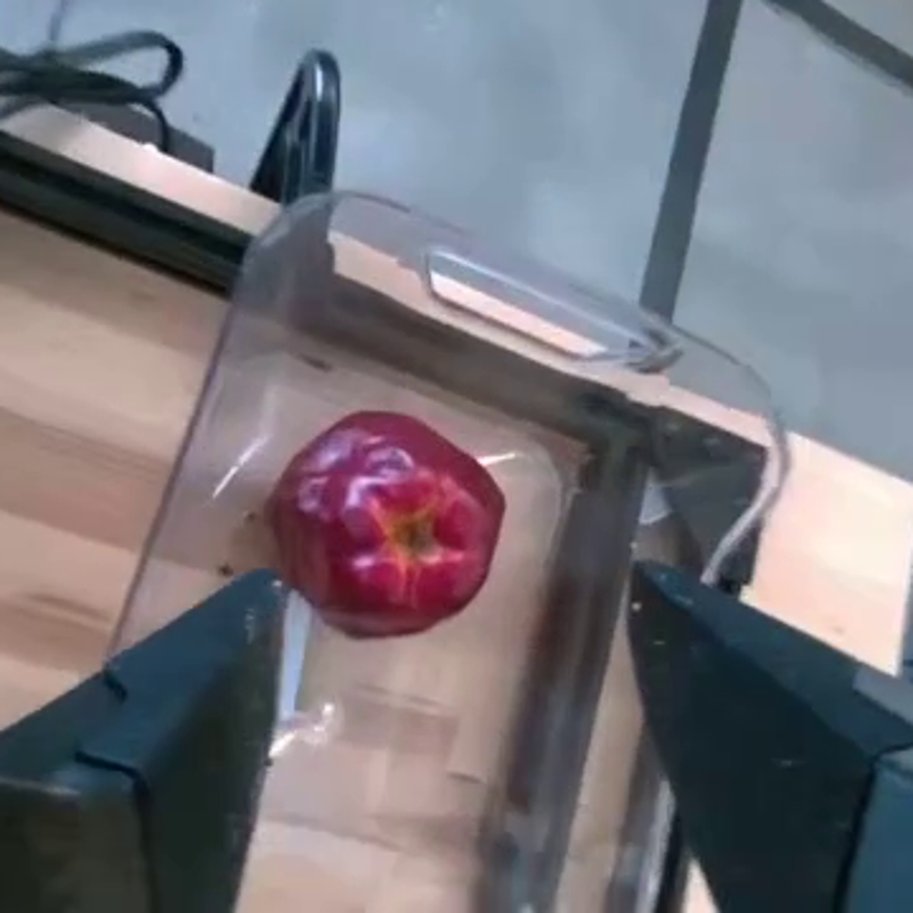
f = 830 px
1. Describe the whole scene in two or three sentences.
A shiny red apple sits in a clear plastic bin with a handle cutout, on a light wooden surface. Two dark gripper fingers reach in from the bottom corners of the view. Beyond the edge of the wood there is a grey tiled floor, and some black cable lies at the upper left.
2. Quick check: width of the red apple seen at (391, 518)? Round it.
7 cm wide.
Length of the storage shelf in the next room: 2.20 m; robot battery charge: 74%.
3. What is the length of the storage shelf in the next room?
2.20 m
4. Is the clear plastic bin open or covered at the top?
Open at the top
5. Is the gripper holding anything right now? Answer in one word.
No
